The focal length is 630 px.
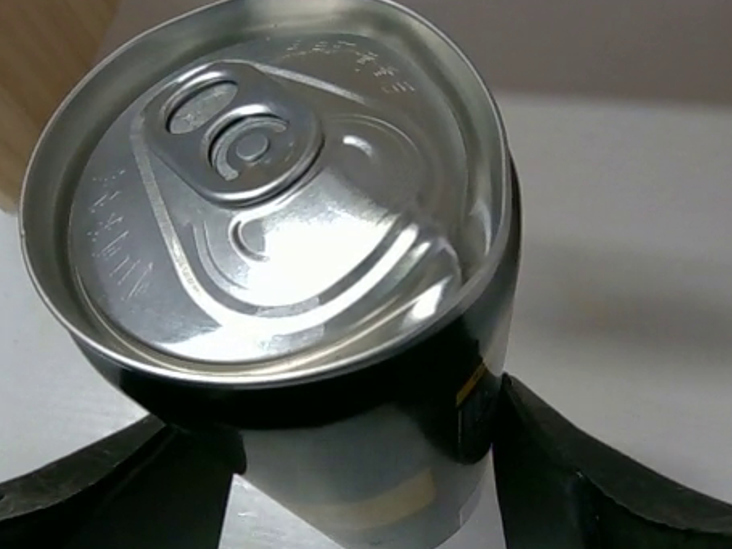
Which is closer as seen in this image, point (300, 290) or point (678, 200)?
point (300, 290)

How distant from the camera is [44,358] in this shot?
264mm

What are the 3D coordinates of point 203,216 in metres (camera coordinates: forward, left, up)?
(0.070, 0.018, 0.006)

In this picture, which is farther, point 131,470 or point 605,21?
point 605,21

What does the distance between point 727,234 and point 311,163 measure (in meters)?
0.231

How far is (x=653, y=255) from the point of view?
246mm

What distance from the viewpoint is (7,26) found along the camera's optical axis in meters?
0.277

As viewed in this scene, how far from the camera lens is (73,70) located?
32.0cm

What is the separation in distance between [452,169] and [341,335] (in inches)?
0.84

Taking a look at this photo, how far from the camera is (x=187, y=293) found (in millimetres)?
67

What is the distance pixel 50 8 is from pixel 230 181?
0.947 ft

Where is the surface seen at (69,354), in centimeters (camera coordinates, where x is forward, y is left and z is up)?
(26.4, 12.3, -3.4)

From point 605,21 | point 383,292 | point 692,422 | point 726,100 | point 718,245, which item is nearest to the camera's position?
point 383,292

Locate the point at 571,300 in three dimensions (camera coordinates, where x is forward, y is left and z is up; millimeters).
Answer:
(243, -80, -10)

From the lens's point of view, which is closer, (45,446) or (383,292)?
(383,292)

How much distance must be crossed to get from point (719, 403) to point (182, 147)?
216 mm

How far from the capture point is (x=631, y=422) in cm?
22.0

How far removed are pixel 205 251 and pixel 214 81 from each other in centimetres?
2.2

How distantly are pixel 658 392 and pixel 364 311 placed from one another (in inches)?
7.71

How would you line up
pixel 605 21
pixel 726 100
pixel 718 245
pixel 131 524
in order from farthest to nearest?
1. pixel 605 21
2. pixel 726 100
3. pixel 718 245
4. pixel 131 524

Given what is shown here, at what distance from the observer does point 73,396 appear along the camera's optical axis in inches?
10.02

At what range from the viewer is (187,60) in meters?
0.081

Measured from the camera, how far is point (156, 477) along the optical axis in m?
0.096
